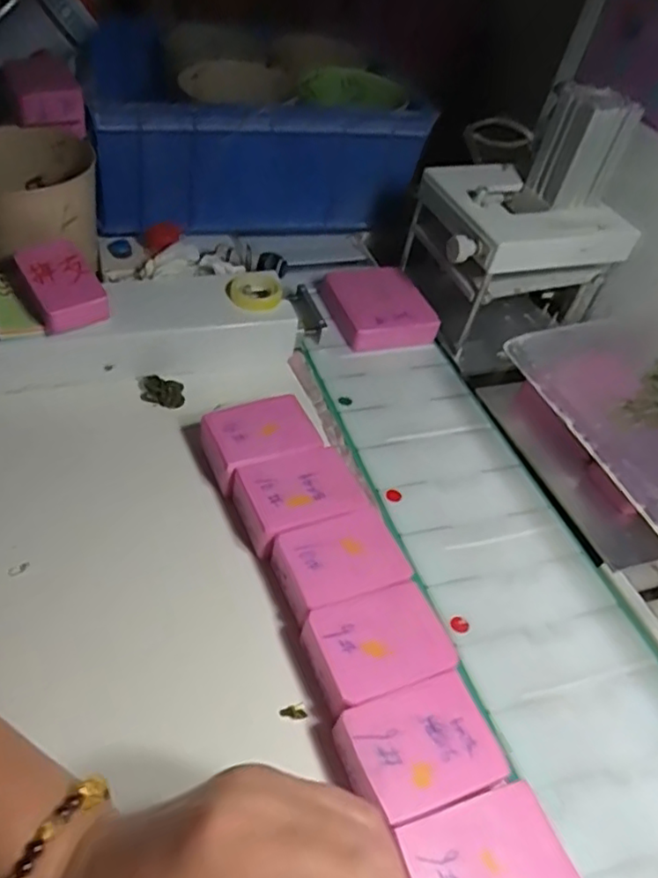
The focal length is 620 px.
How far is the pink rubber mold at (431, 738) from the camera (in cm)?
30.6
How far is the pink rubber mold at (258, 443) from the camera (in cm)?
43.5
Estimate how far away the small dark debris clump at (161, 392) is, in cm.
48.5
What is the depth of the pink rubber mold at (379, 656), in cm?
34.0
